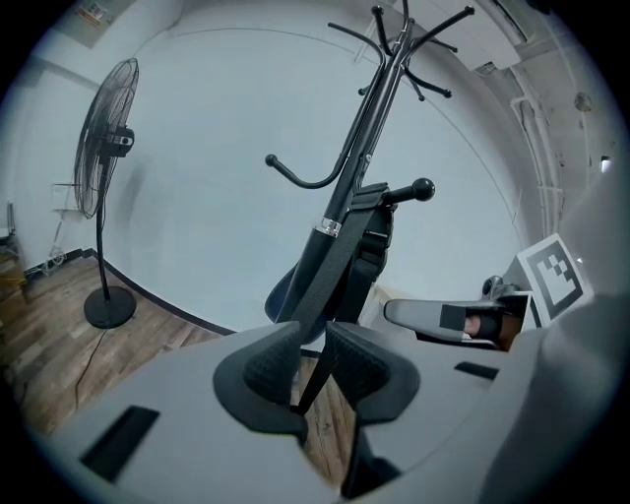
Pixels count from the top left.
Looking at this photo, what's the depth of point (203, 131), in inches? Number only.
22.9

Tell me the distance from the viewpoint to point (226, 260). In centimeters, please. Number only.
80.3

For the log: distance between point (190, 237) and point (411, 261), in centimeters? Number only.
148.5

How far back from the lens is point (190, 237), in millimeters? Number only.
740

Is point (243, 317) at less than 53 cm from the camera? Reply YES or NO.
NO.

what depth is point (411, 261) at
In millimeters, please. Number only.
979

